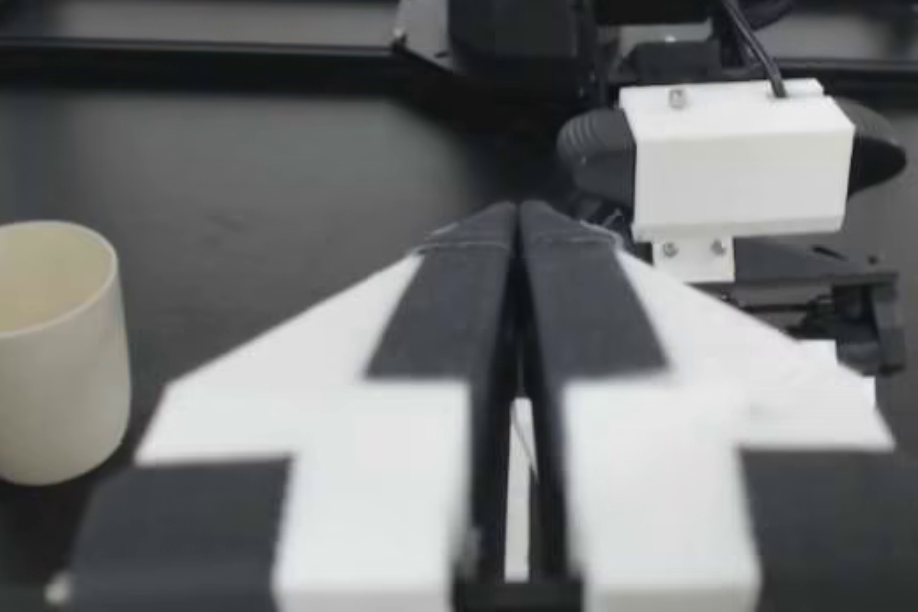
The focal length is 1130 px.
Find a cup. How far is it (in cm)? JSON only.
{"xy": [27, 347], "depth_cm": 40.9}
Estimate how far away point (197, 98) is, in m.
0.71
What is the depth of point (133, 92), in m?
0.71
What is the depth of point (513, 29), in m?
0.70
